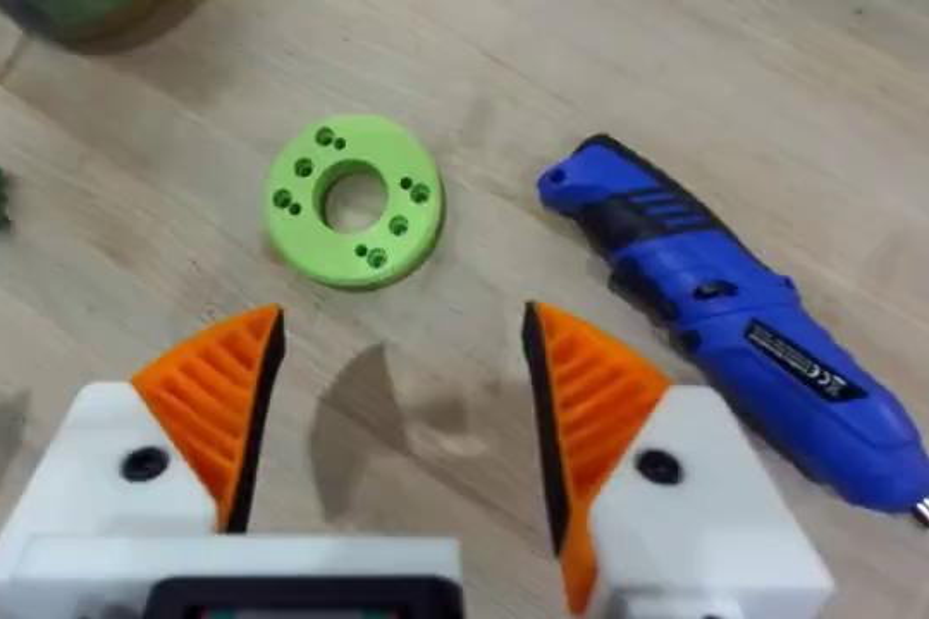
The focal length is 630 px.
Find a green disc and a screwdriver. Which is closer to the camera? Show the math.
Green disc: at (353, 196), depth ≈ 33.1 cm
Screwdriver: at (733, 336), depth ≈ 26.4 cm
Comparison: 26.4 < 33.1
Closer: screwdriver
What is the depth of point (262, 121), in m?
0.346
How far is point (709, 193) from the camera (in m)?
0.316
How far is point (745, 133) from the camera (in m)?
0.320
